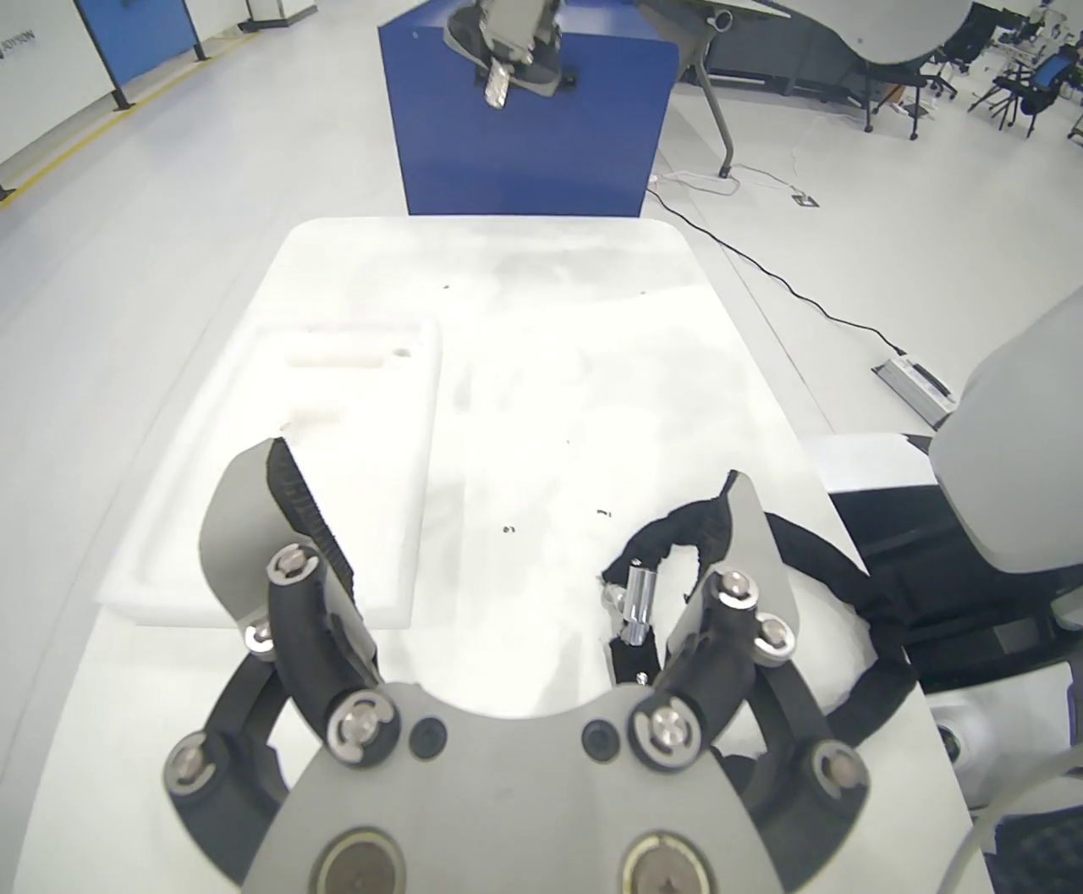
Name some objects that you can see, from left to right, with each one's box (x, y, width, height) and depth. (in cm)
- white plastic tray: [101, 318, 340, 311]; 36.2 cm
- blue cabinet: [379, 0, 300, 217]; 59.7 cm
- black office chair: [862, 59, 65, 82]; 293.3 cm
- white power strip: [873, 356, 85, 73]; 123.7 cm

